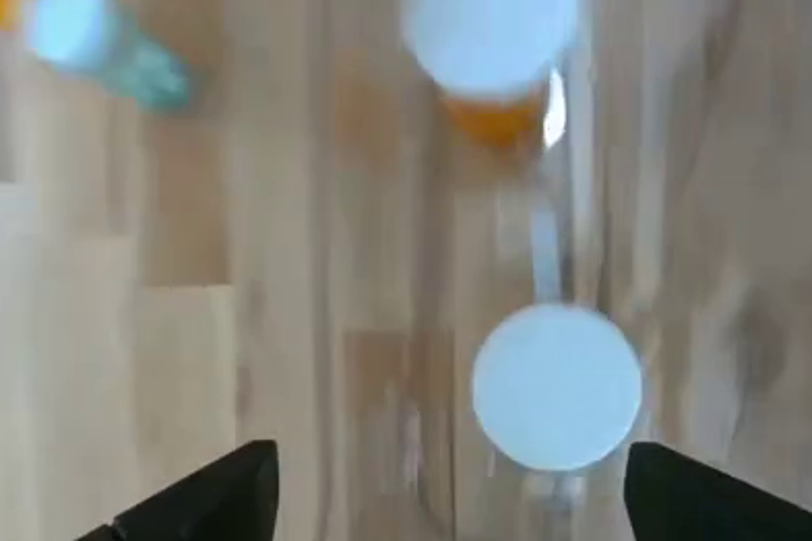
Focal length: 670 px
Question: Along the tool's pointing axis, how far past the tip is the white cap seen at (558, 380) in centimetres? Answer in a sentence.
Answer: To be level with the white cap seen at (558, 380), the gripper must still advance 6.4 centimeters.

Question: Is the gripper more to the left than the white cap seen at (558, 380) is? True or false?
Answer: True

